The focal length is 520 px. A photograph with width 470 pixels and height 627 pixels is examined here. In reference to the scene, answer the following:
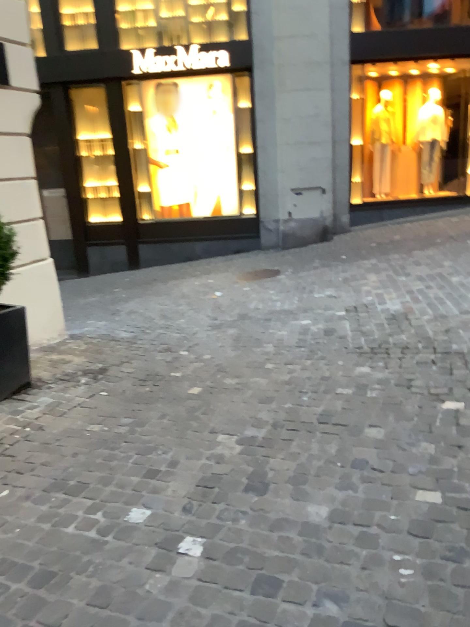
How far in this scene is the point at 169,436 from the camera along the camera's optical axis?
282cm

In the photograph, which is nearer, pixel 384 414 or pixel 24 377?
pixel 384 414

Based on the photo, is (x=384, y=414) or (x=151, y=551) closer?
(x=151, y=551)

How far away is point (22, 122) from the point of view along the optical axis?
442cm

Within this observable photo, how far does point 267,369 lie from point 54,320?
196 centimetres

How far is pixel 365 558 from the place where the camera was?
1719 mm

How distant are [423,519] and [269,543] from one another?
22.4 inches

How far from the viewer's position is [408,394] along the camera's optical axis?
303 centimetres

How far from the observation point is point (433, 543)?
1745mm

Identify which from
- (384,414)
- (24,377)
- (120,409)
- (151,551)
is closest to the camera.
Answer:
(151,551)

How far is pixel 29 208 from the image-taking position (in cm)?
455

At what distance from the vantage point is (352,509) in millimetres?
1988

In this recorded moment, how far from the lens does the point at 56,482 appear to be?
244cm

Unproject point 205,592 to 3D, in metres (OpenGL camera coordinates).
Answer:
(-0.09, -0.89, -1.62)

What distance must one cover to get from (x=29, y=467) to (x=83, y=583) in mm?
1026

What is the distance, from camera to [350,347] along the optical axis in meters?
3.99

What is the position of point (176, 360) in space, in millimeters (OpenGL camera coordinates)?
(-466, -432, -4180)

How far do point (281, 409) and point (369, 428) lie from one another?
1.85ft

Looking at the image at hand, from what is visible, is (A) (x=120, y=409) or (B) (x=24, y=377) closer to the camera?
(A) (x=120, y=409)

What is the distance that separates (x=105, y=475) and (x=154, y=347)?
7.05ft

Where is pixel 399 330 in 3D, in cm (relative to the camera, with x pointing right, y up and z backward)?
(138, -20, -433)

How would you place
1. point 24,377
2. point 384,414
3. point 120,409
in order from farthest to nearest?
point 24,377
point 120,409
point 384,414

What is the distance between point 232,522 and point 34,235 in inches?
107
